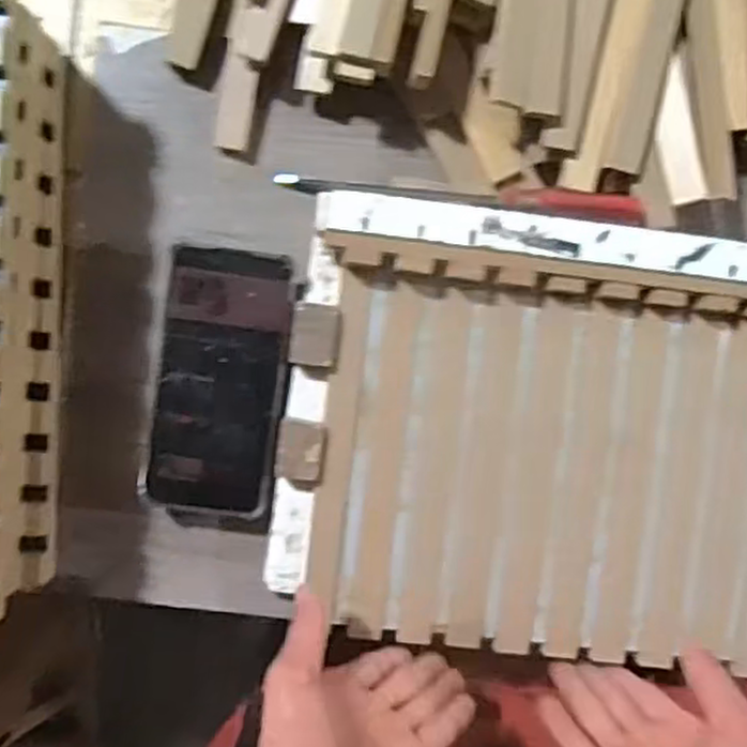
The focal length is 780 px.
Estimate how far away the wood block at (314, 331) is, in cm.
47.8
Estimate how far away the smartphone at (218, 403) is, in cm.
48.3
